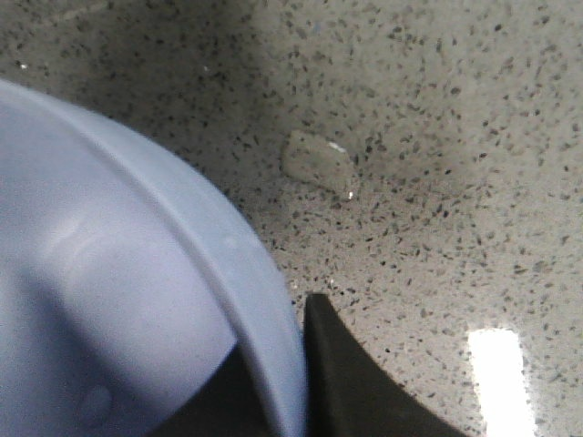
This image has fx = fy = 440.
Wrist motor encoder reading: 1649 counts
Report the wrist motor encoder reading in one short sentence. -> The wrist motor encoder reads 1649 counts.
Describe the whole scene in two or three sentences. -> A pale blue, bowl-like object fills much of the left side of the view, with a dark, blurry shape beside it near the bottom. Beneath them is a grey speckled surface with one larger pale fleck. A bright white patch shows near the lower right corner.
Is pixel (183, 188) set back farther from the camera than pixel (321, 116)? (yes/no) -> no
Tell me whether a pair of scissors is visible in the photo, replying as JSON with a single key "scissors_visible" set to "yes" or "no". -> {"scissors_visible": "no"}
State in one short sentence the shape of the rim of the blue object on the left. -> The rim is curved, like part of a circle.
